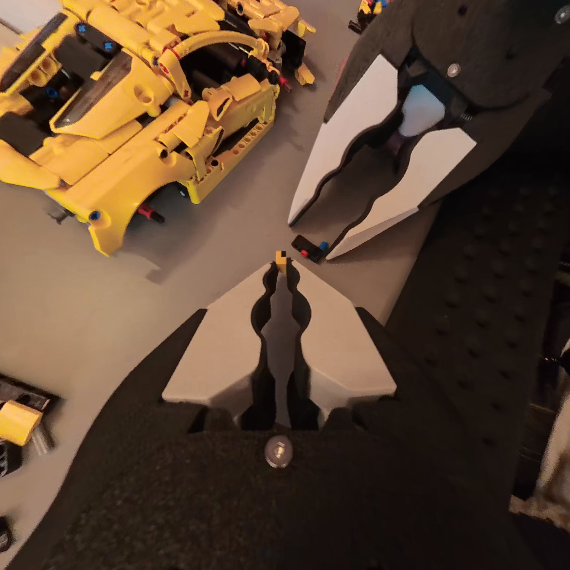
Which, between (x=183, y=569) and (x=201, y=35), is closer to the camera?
(x=183, y=569)

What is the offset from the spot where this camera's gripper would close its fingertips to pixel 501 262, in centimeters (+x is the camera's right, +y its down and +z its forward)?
(16.1, -0.2, 2.5)

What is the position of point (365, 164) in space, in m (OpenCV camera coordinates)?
(0.071, -0.106, 0.211)

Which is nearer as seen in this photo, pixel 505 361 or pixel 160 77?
pixel 160 77

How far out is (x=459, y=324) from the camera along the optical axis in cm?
15.7

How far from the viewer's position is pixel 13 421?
0.376 ft

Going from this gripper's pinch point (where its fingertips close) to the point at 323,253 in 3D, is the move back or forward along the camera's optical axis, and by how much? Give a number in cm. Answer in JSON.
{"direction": "forward", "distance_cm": 2.3}

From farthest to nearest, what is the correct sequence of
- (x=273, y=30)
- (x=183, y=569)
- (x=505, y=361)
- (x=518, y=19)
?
(x=273, y=30) → (x=505, y=361) → (x=518, y=19) → (x=183, y=569)

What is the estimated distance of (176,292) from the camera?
0.154 metres

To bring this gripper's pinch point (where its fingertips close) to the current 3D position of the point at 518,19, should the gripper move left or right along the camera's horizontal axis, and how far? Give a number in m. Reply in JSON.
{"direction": "right", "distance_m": 0.105}

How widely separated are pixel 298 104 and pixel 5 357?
0.275m

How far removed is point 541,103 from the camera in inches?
4.62

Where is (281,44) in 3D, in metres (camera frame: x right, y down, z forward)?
(-0.003, -0.190, 0.189)

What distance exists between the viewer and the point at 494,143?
0.126 m

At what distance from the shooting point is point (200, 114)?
0.138m

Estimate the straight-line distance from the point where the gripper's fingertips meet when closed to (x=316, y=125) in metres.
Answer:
0.146

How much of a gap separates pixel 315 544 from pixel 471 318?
0.171m

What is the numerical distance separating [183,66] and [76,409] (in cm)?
22.6

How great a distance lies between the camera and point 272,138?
202mm

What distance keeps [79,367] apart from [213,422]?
0.405 ft

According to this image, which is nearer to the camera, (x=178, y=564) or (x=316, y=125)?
(x=178, y=564)

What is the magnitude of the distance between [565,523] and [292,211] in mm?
234

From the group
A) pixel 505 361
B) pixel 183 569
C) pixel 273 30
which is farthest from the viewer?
pixel 273 30

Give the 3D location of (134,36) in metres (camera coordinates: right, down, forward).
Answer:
(-0.075, -0.124, 0.119)

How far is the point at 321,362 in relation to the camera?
74mm

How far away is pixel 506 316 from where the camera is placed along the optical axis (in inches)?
6.48

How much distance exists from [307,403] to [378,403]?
0.094 m
